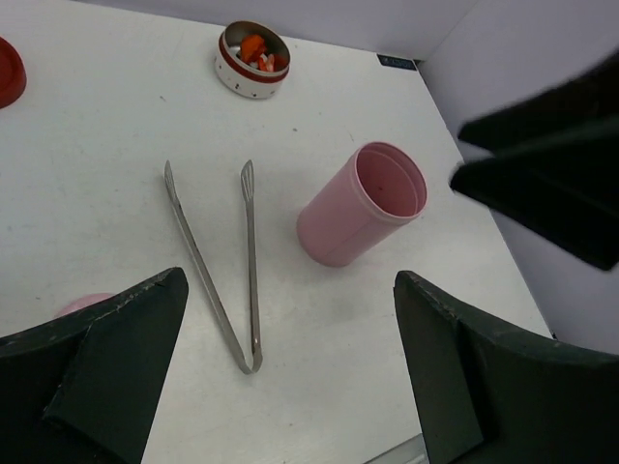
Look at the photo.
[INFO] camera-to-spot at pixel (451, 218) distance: 699mm.
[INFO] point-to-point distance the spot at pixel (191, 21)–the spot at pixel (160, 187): 330mm.
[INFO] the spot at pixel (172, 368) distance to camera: 401mm.
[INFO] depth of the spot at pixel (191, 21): 628mm.
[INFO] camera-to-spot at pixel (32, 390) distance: 68mm.
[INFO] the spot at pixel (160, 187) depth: 482mm.
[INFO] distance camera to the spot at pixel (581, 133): 163mm.
